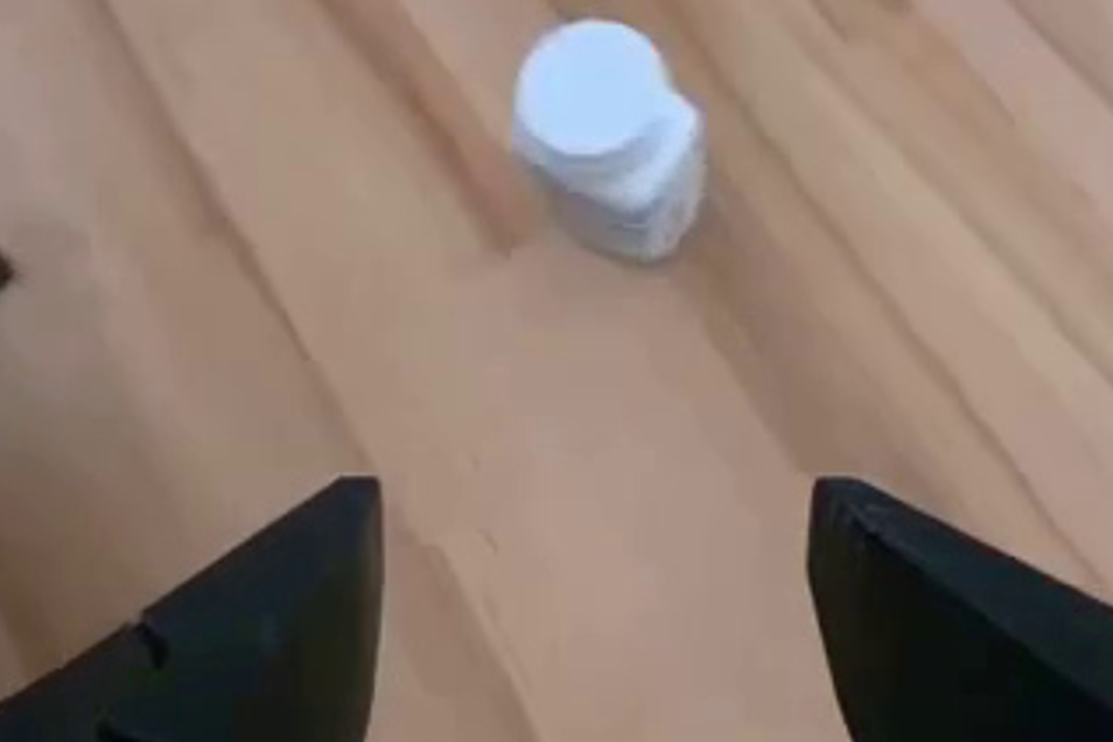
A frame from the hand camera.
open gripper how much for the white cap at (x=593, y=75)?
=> Close to 4.1 centimetres.
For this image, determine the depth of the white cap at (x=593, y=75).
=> That's 29.8 centimetres.
